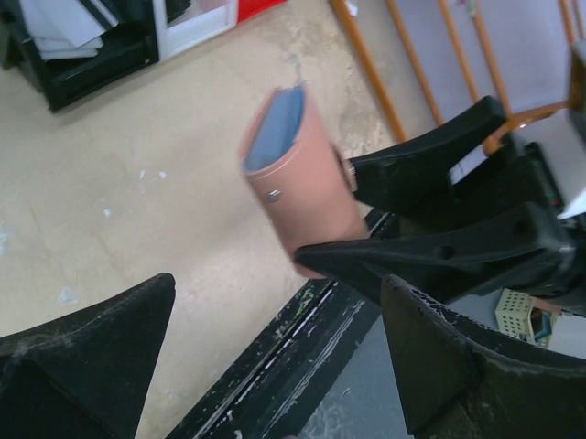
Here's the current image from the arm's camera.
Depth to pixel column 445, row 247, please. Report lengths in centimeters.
17.3
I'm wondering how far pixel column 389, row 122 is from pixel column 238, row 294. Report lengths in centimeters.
45.8
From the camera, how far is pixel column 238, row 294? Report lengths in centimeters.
44.4
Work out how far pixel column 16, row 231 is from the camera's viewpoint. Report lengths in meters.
0.300
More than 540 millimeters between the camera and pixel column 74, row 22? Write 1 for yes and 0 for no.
0
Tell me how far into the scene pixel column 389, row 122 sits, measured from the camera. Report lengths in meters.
0.695
